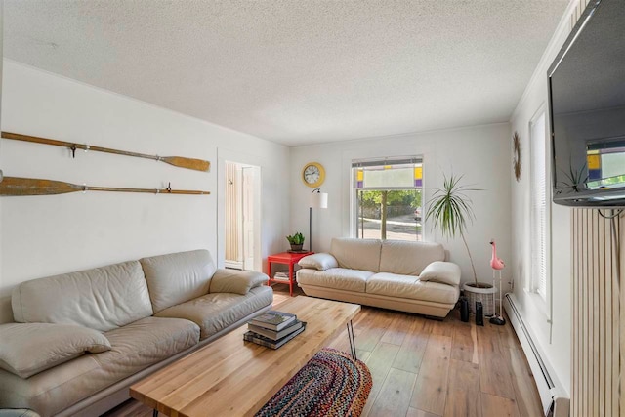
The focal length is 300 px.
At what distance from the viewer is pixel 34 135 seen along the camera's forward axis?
2236mm

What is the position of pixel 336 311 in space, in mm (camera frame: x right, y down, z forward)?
(197, 846, 2492)

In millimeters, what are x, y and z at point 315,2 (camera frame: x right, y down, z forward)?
(17, -1050, 1539)

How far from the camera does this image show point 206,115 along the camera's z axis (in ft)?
11.2

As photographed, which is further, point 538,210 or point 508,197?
point 508,197

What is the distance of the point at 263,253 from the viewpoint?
4664 millimetres

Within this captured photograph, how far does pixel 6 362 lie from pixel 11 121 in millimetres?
1619

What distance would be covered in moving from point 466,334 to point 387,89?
2.50m

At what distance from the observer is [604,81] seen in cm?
100

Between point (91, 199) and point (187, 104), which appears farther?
point (187, 104)

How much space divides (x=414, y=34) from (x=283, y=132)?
2.58 meters

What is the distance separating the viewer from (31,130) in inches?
87.5

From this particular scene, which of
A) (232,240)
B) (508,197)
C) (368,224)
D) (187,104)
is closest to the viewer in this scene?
(187,104)

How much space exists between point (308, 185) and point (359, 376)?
3.31 metres

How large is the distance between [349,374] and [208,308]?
1.29m

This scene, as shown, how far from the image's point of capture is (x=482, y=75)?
7.91 ft

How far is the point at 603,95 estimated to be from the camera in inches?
40.2

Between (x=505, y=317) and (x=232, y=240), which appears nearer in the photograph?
(x=505, y=317)

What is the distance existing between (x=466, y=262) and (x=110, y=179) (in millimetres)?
4137

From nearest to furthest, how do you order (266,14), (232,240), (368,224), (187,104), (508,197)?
(266,14) < (187,104) < (508,197) < (368,224) < (232,240)

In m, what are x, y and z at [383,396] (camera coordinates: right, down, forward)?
(0.49, 1.29, 2.07)

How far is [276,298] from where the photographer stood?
13.9 ft

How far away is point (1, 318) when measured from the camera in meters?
2.05
